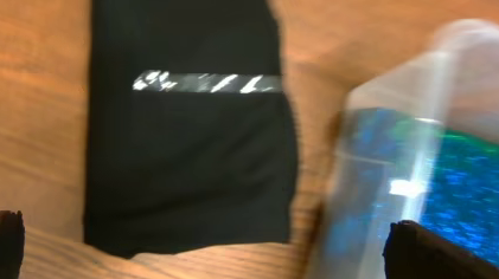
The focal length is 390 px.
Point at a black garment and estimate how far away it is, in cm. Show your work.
Position in the image: (194, 154)
Edges: (90, 105), (288, 105)
Apparent span = 288 − 90 = 198 px
True span ≈ 16.2 cm
Distance from the camera = focal length × true span ÷ apparent span = 390 × 16.2 ÷ 198 = 31.9 cm
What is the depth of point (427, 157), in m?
0.219
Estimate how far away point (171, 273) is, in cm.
31.8
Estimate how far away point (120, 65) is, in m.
0.297
